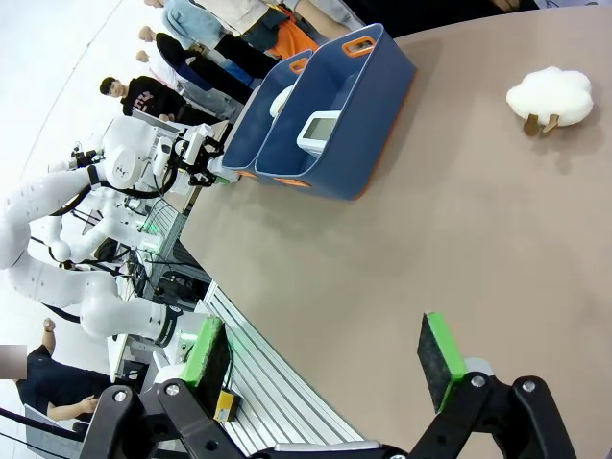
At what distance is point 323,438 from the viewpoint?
0.36 meters

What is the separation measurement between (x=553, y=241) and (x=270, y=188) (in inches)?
21.89

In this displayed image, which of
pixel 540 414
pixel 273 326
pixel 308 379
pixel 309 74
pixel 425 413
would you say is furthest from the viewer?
pixel 309 74

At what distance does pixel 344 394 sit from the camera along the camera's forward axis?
0.35 m

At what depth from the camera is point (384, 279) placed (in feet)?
1.27

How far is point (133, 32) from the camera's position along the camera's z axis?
12.678 feet

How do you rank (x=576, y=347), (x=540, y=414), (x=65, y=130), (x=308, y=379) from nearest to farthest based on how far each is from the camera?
(x=540, y=414) → (x=576, y=347) → (x=308, y=379) → (x=65, y=130)

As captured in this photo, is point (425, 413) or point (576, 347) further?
point (425, 413)

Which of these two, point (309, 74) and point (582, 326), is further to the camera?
point (309, 74)

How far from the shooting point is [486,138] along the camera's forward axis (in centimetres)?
35.3

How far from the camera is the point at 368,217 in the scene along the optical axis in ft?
1.49

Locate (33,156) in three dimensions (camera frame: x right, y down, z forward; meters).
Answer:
(-3.862, -1.062, 3.728)

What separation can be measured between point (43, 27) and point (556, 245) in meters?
5.66

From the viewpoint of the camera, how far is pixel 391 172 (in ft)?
1.50

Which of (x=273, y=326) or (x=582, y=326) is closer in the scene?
(x=582, y=326)

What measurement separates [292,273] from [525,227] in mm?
344

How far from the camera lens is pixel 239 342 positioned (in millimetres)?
611

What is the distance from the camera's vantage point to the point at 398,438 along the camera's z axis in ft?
0.93

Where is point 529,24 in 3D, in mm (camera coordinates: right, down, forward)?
(314, -291, 350)

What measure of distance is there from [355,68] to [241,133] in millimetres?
301

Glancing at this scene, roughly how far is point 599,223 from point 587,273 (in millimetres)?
47

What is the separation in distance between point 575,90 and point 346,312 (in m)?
0.36

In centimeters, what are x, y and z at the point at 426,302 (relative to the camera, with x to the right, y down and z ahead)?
(12.2, 7.4, 33.3)
